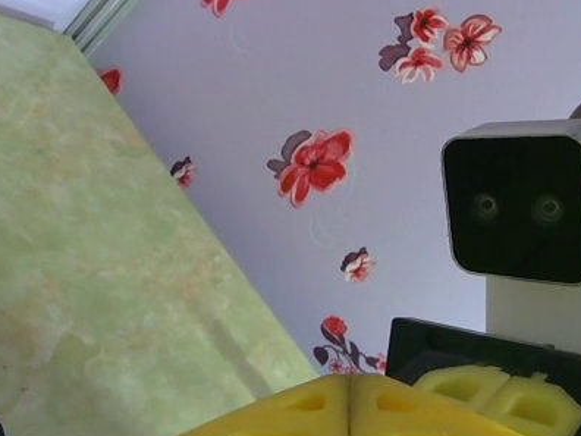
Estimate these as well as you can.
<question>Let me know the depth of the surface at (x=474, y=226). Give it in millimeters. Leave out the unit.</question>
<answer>165</answer>
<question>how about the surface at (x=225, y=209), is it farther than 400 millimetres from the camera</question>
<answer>yes</answer>
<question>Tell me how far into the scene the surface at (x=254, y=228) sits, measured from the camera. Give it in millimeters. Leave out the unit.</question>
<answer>770</answer>
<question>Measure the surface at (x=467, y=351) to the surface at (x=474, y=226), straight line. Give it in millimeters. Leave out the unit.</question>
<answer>37</answer>
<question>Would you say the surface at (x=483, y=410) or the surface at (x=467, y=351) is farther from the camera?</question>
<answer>surface at (x=467, y=351)</answer>
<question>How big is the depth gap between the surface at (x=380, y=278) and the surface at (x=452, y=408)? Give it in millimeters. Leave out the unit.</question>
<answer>636</answer>
